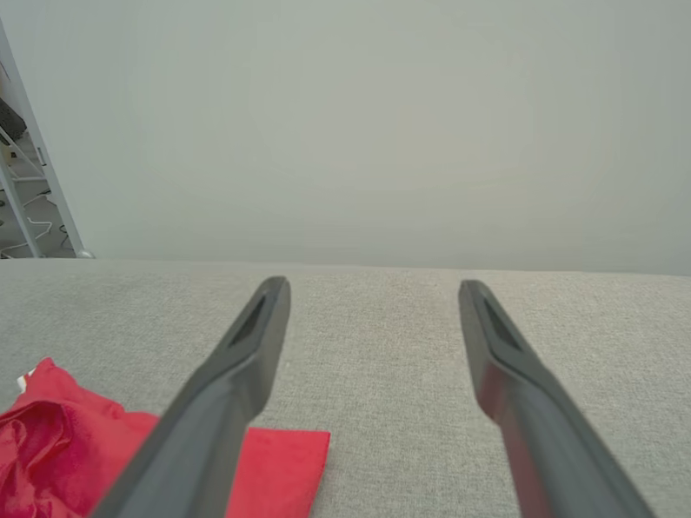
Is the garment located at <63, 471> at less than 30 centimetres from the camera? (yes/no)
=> Yes
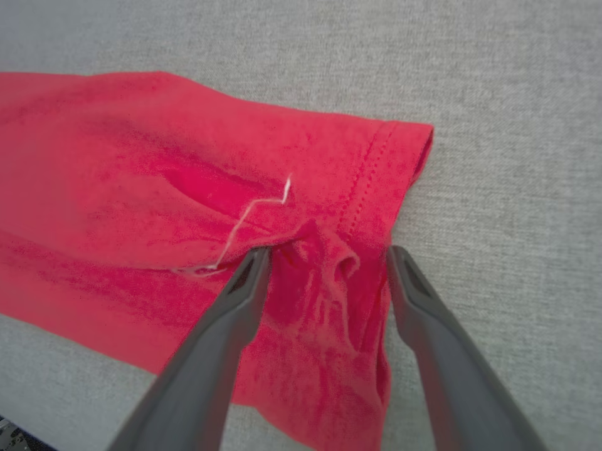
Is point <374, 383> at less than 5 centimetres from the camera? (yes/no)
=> No
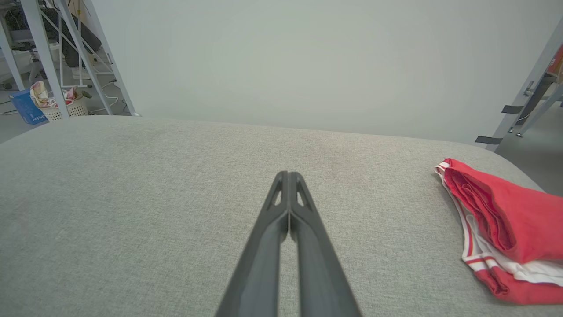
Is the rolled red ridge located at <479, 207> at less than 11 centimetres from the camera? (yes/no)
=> No
